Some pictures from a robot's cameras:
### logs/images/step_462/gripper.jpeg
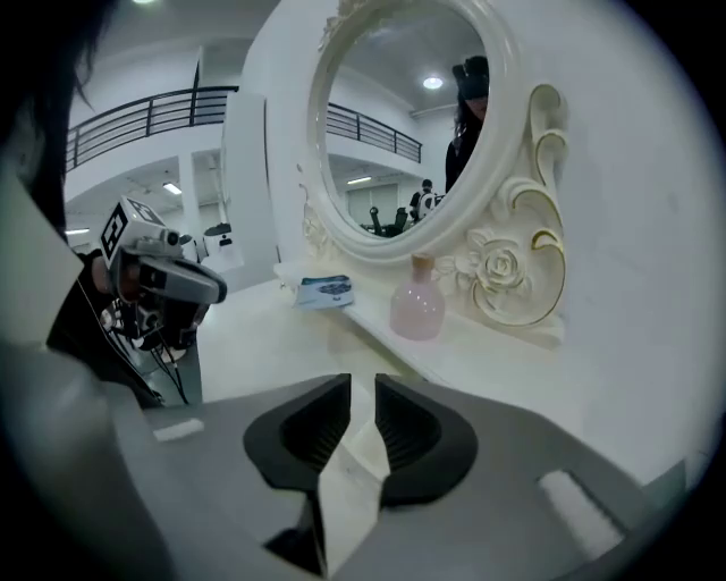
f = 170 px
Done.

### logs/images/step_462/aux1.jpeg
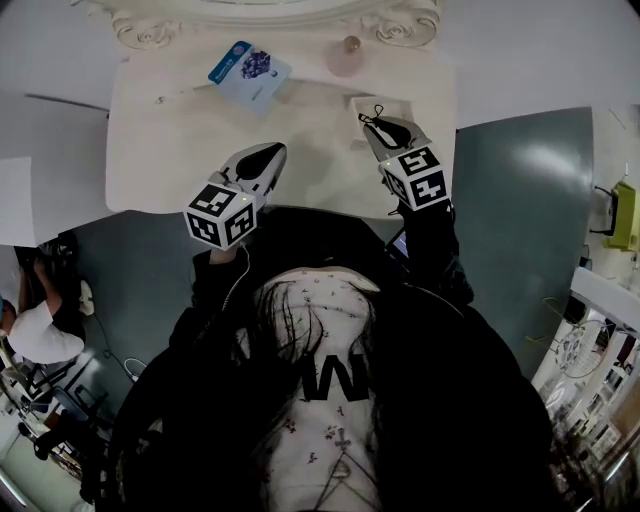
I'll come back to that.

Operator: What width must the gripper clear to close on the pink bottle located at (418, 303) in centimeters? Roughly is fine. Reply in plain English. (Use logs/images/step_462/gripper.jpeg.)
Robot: Around 7 cm across.
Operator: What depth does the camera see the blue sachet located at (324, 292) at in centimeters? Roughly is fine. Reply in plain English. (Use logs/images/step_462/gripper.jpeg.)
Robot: The blue sachet located at (324, 292) sits about 35 cm away.
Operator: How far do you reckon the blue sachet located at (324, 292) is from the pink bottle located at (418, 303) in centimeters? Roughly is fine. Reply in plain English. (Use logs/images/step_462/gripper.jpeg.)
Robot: The distance is about 20 cm.
